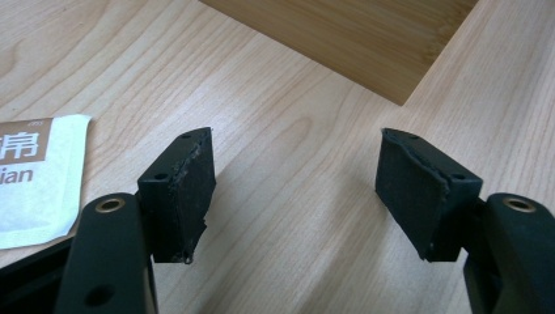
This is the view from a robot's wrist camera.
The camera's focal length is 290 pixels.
* **the spot at pixel (443, 257) depth estimate:** 7.0 cm
* **the tea sachet located at (33, 177) distance from lens:** 10.3 cm
* **nearer the camera, the spot at pixel (200, 71) or the spot at pixel (356, 24):** the spot at pixel (356, 24)
* **the spot at pixel (382, 266) distance to camera:** 9.5 cm
* **the spot at pixel (233, 283) depth value:** 9.1 cm
* **the tea sachet located at (33, 177) distance from the spot at pixel (233, 283):** 8.3 cm
* **the spot at pixel (291, 295) camera depth:** 9.0 cm
* **the spot at pixel (291, 295) distance from the spot at pixel (356, 24):** 9.9 cm
